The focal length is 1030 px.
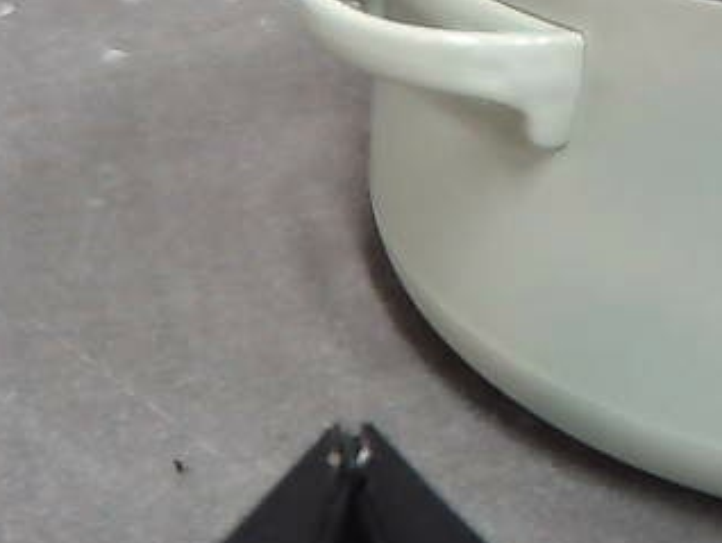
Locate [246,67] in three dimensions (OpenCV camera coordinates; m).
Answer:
(-0.051, -0.091, 0.454)

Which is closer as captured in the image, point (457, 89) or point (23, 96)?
point (457, 89)

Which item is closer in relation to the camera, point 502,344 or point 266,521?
point 266,521

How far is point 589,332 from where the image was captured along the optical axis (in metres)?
0.227

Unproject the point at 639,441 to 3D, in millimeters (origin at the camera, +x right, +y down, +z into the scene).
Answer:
(63, 38, 234)

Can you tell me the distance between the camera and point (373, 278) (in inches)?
12.99

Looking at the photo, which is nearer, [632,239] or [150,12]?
[632,239]

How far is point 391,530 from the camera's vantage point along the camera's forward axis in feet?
0.330

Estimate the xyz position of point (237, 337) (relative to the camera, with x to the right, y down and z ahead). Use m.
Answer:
(-0.037, 0.020, 0.308)

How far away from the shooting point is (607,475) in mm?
264

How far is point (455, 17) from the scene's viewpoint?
217 millimetres

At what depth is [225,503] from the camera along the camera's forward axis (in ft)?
0.843

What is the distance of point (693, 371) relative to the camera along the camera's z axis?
0.707 feet

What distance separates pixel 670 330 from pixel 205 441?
125 mm

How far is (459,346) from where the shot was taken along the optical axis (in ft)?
0.890

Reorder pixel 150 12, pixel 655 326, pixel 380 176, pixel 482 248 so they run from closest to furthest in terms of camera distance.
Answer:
pixel 655 326, pixel 482 248, pixel 380 176, pixel 150 12

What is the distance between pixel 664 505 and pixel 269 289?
13.5 centimetres

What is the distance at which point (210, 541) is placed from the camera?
0.248 metres

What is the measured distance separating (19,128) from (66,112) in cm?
2.1

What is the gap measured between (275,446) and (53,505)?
57 mm

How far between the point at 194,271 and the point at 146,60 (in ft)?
0.539

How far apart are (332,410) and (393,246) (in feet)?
0.161

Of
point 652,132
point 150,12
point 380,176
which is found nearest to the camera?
point 652,132
